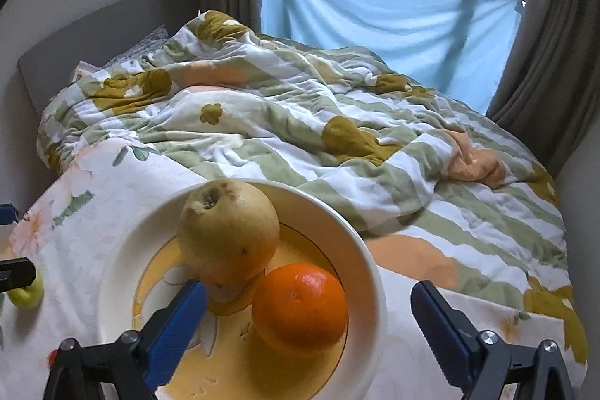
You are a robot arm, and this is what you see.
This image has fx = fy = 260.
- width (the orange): 56 millimetres
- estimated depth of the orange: 128 millimetres
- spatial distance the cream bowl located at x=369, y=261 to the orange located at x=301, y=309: 62 millimetres
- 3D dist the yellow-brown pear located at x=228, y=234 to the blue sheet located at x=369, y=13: 1330 millimetres
